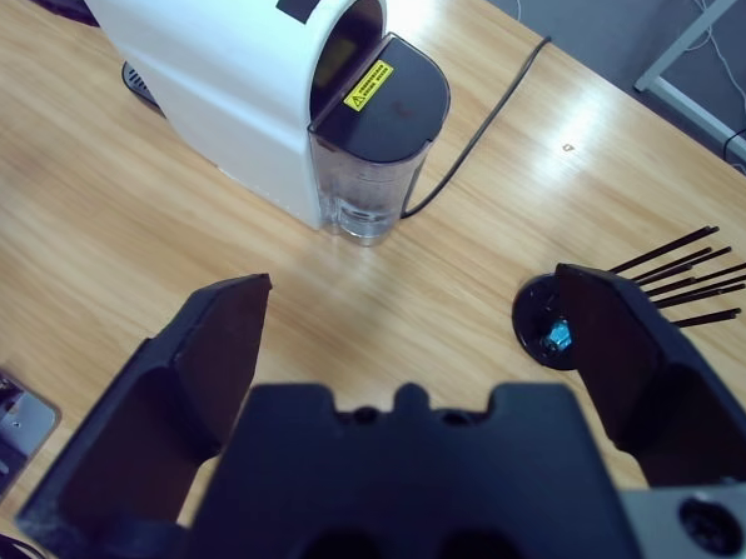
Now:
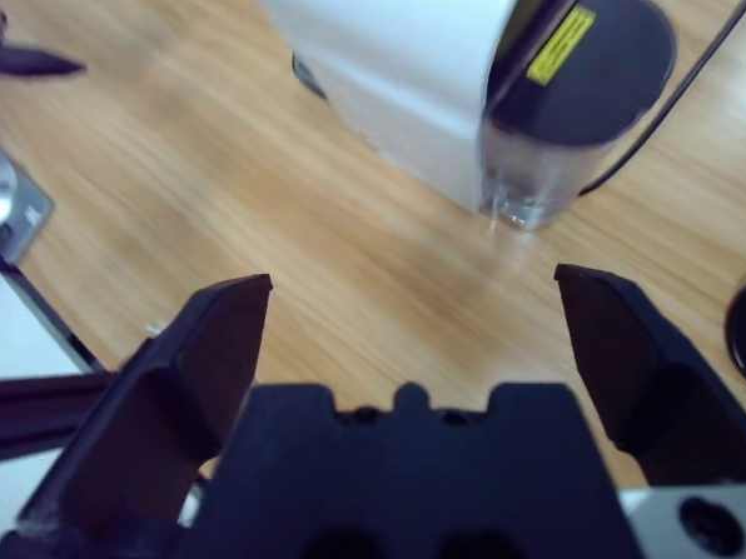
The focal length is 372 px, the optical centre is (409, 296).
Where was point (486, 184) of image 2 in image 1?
[322, 199]
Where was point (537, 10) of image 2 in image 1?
[350, 56]
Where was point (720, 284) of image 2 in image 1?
[506, 286]
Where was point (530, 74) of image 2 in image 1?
[346, 102]
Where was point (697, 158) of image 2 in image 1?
[485, 193]
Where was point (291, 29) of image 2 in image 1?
[121, 35]
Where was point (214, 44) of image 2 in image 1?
[29, 46]
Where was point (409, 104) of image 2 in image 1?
[244, 116]
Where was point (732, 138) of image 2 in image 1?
[508, 180]
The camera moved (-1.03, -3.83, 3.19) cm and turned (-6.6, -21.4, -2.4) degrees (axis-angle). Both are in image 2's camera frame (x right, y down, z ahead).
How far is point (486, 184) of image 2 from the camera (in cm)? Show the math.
Match in image 1: (322, 199)
Lens distortion: small
Without the rotation = (322, 199) rotated by (6.6, 21.4, 2.4) degrees = (468, 152)
Disparity in y = 152 - 184 = -32 px
Pixels from centre = 152 - 296 = -144 px
Depth = (focal length × move down - pixels from centre × move ahead) / disparity = (372 × (-3.83) - (-144) × 3.19) / (-32) = (-1424.76 - (-459.36)) / (-32) = -965.4 / (-32) = 30.2 cm
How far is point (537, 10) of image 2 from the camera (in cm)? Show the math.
Match in image 1: (350, 56)
Lens distortion: small
Without the rotation = (350, 56) rotated by (6.6, 21.4, 2.4) degrees = (504, -14)
Disparity in x = 504 - 537 = -33 px
Pixels from centre = 504 - 409 = 95 px
Depth = (focal length × move right - pixels from centre × move ahead) / disparity = (372 × (-1.03) - 95 × 3.19) / (-33) = (-383.16 - 303.05) / (-33) = -686.21 / (-33) = 20.8 cm
